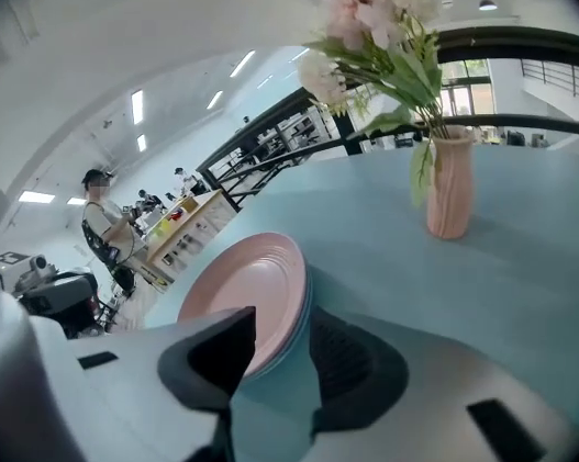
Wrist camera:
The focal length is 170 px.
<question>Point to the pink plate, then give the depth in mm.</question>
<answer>(235,290), 293 mm</answer>
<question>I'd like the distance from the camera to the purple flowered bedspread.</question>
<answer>Not in this picture.</answer>
